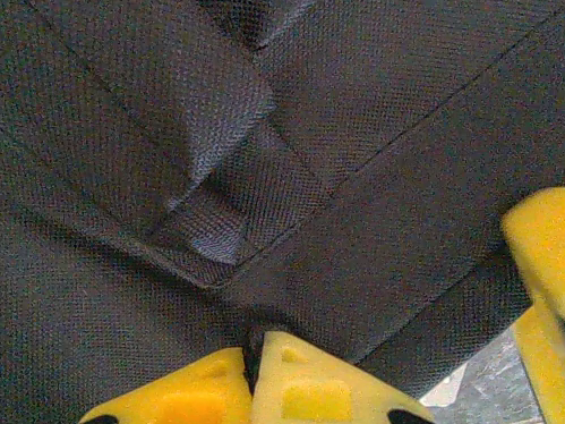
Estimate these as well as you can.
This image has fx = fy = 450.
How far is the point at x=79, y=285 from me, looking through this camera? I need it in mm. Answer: 108 mm
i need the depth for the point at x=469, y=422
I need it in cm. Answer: 31.9 cm
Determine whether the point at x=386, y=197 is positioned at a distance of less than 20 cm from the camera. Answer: Yes
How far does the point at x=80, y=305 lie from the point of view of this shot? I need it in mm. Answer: 109 mm
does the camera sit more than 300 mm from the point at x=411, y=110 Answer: No
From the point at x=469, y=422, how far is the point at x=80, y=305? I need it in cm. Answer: 30.0 cm
